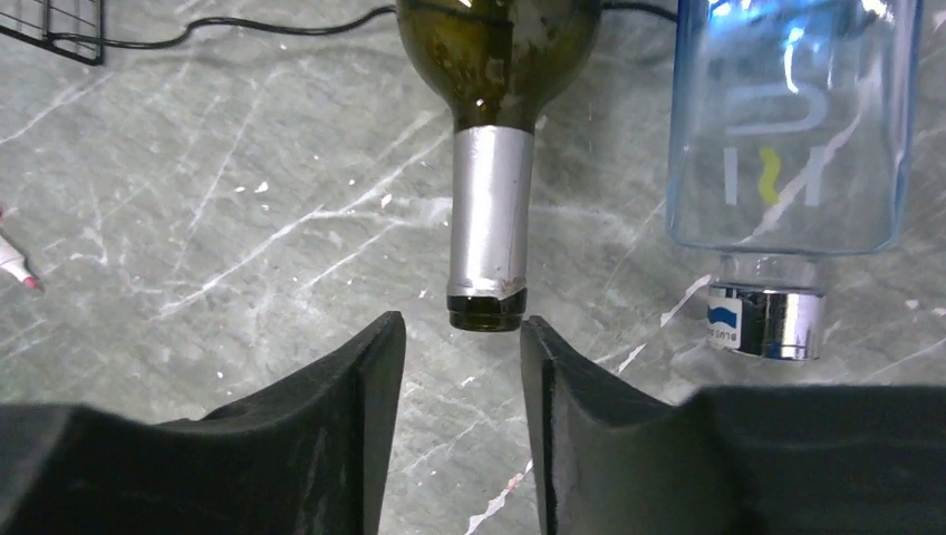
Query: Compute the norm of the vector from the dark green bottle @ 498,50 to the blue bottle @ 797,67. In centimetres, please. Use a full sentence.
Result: The dark green bottle @ 498,50 and the blue bottle @ 797,67 are 9 cm apart.
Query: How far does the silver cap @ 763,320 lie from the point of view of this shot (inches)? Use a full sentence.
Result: From the viewpoint of this photo, the silver cap @ 763,320 is 6 in away.
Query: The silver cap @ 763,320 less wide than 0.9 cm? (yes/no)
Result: no
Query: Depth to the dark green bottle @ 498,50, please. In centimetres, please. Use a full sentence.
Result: Along the camera's viewing axis, the dark green bottle @ 498,50 is 16 cm out.
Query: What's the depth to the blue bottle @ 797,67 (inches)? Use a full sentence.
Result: The distance from the camera to the blue bottle @ 797,67 is 6 in.
